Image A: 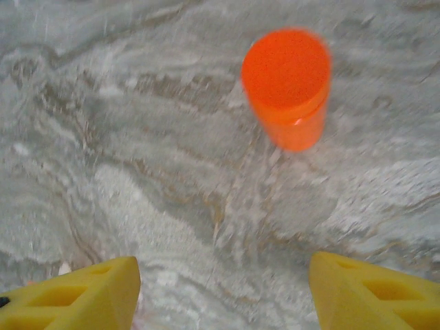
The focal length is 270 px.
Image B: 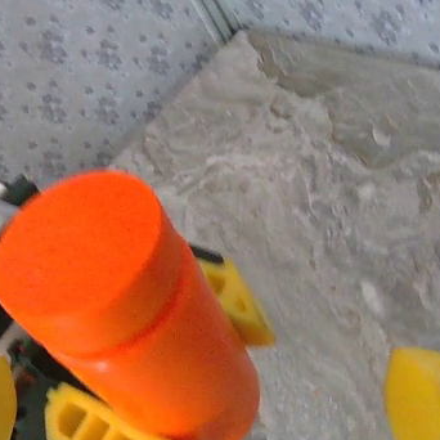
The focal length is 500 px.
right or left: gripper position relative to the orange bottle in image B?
right
